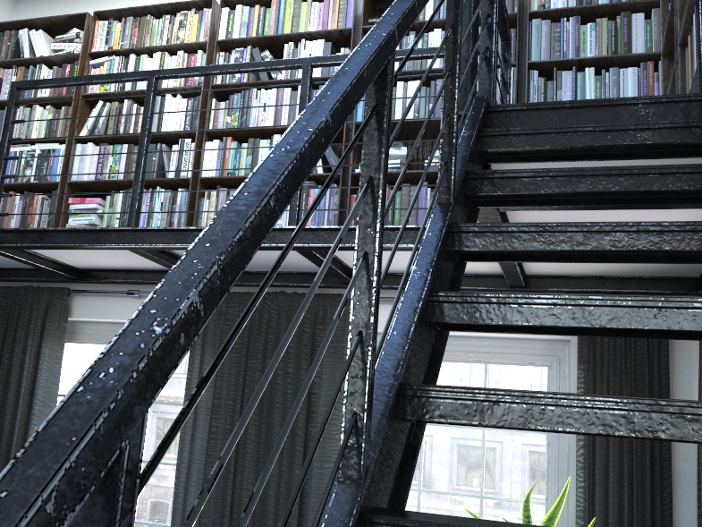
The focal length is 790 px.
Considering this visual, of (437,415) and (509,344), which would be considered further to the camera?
(509,344)

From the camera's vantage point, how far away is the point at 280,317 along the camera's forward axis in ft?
14.2

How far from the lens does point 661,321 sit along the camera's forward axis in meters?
1.29

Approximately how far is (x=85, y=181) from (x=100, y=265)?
0.52 metres

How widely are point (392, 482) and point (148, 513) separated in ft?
12.4

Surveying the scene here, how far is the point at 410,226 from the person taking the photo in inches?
132

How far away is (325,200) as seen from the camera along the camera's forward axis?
4.26 m

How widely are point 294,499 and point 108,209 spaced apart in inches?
163

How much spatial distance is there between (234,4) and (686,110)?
3.40 metres

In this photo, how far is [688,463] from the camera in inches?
147

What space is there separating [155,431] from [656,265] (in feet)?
9.55

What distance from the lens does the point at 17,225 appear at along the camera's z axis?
189 inches

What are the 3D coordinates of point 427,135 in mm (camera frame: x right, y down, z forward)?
(416, -704, 4377)

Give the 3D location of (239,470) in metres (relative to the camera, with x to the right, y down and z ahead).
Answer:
(-0.60, 1.11, 4.24)

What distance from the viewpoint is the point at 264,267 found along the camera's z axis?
438 cm

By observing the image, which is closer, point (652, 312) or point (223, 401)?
point (652, 312)

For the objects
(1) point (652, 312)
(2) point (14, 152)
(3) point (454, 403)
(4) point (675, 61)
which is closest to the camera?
(3) point (454, 403)

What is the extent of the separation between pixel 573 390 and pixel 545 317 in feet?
9.06

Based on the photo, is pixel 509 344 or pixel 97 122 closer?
pixel 509 344

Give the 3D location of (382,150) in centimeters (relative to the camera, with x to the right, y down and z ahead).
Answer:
(4, -15, 106)

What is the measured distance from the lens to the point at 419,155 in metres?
4.43

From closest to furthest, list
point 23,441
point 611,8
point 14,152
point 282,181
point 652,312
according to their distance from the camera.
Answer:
point 282,181
point 652,312
point 611,8
point 23,441
point 14,152

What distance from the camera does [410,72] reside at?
4.28 meters
